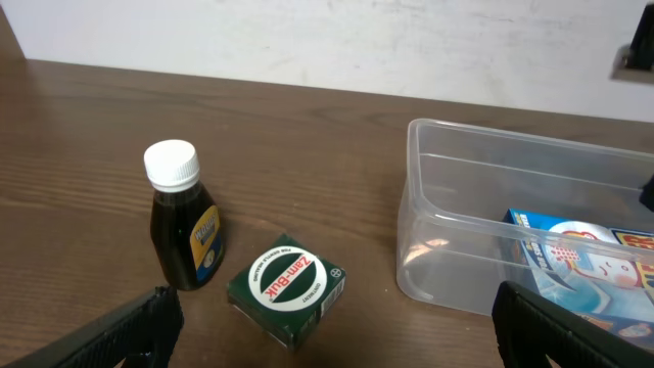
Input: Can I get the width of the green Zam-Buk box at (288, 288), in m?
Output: 0.064 m
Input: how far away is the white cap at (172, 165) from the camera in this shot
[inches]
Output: 7.8 in
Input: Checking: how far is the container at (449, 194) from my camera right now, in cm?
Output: 32.6 cm
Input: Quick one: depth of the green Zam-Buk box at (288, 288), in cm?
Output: 23.2 cm
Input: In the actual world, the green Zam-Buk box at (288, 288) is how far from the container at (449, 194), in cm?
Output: 18.4 cm
